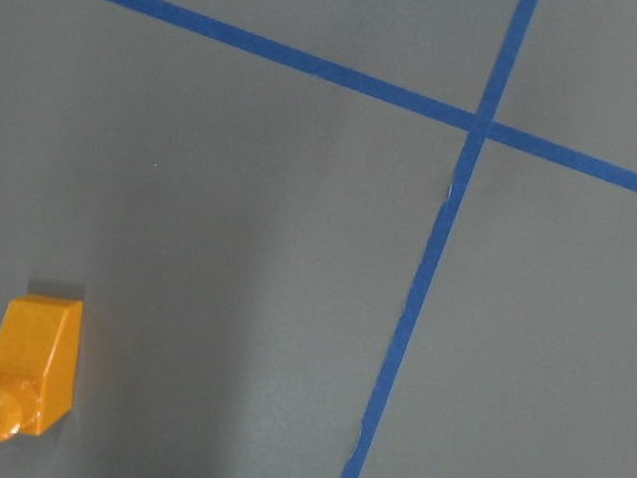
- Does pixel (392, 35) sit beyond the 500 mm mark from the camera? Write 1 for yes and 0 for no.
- 0
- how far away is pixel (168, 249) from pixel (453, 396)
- Around 182 mm
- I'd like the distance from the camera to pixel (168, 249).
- Around 321 mm
